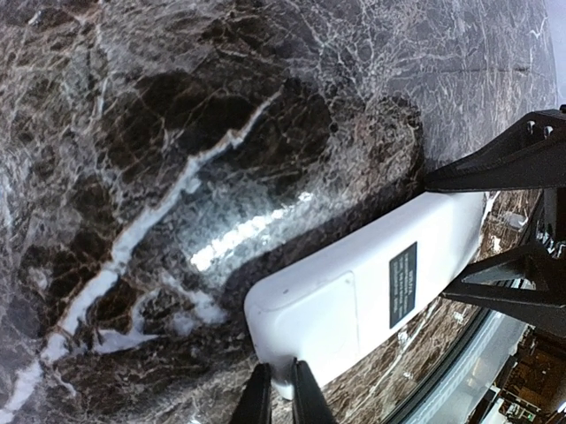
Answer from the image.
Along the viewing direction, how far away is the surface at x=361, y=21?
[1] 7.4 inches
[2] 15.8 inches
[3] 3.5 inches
3
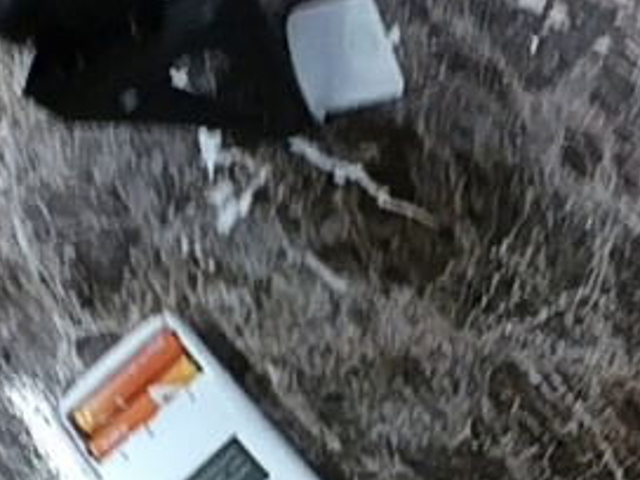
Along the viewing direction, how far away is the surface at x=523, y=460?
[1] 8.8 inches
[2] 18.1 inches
1
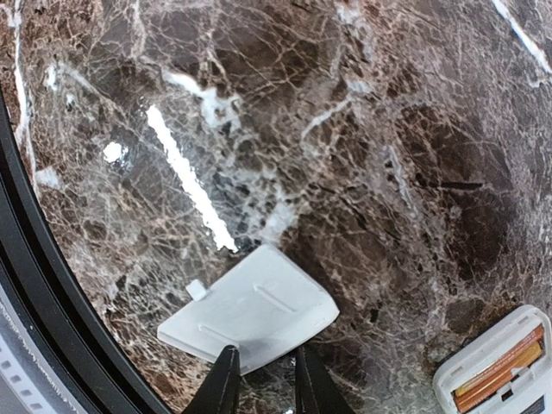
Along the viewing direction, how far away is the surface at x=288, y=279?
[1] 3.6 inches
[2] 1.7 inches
1
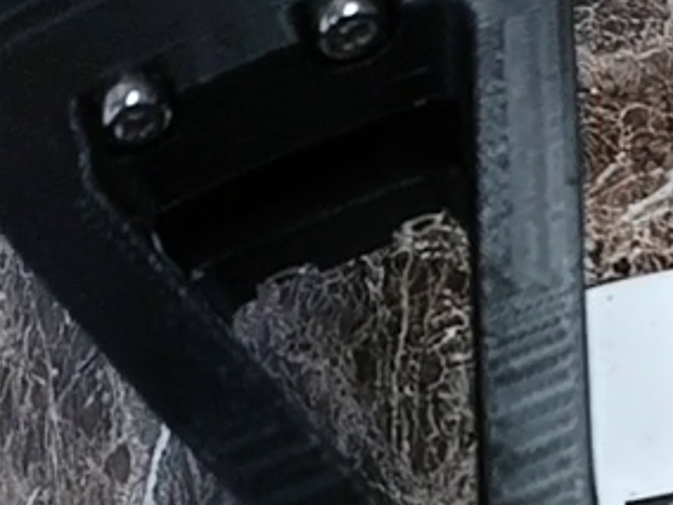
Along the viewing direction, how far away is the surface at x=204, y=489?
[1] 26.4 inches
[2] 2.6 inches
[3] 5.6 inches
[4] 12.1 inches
4
